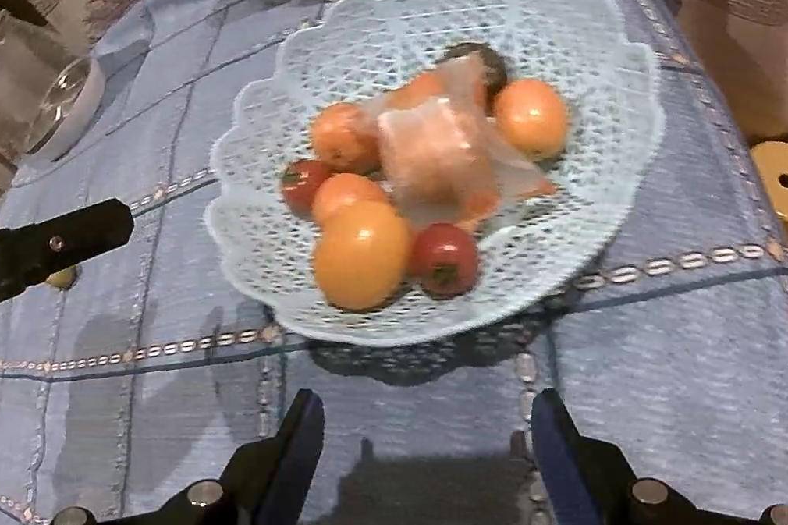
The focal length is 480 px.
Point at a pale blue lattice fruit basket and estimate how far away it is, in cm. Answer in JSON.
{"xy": [555, 34], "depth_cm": 21.9}
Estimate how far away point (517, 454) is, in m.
0.178
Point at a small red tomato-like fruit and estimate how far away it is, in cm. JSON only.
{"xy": [443, 267], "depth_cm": 18.6}
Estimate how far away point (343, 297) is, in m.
0.188
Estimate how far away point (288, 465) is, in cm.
9.2
